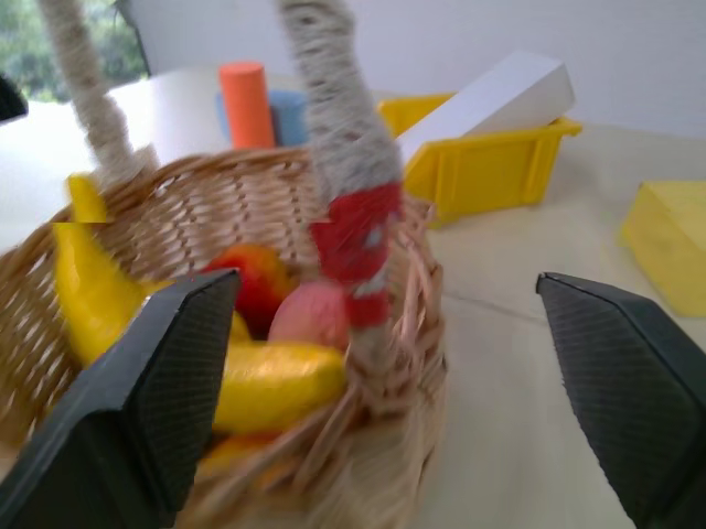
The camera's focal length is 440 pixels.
**Question:** Based on this photo, what's the distance between the spot at (x=270, y=247) and the spot at (x=183, y=363)?
1. 299 millimeters 2. 201 millimeters
**Answer:** 2

**Question:** Based on this photo, what's the distance between the spot at (x=166, y=411) and the spot at (x=560, y=89)?
1. 392 millimeters 2. 830 millimeters
**Answer:** 1

**Question:** Based on this photo, what's the distance between the spot at (x=100, y=273) and the spot at (x=188, y=345)?
1. 84 millimeters 2. 286 millimeters 3. 156 millimeters 4. 46 millimeters
**Answer:** 3

**Question:** Guess how far the spot at (x=100, y=273) is from the lens.
1. 99 millimeters 2. 199 millimeters 3. 49 millimeters 4. 400 millimeters
**Answer:** 2

**Question:** What distance is the spot at (x=183, y=363) from the camera at?
1. 69 millimeters 2. 45 millimeters
**Answer:** 1

**Question:** From where this photo was taken, how far away is the spot at (x=670, y=365)?
1. 61 millimeters 2. 379 millimeters 3. 112 millimeters 4. 206 millimeters
**Answer:** 1

